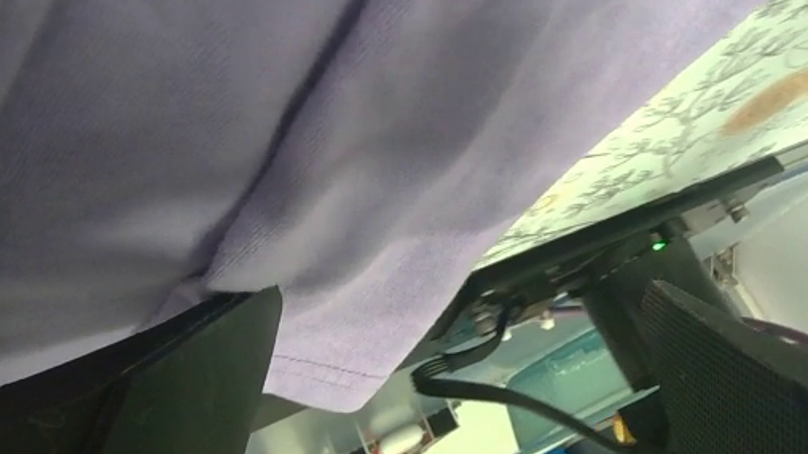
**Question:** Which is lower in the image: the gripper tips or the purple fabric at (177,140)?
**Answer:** The gripper tips.

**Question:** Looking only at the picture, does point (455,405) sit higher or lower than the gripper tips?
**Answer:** Lower.

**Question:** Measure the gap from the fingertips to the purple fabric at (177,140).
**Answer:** About 8 centimeters.

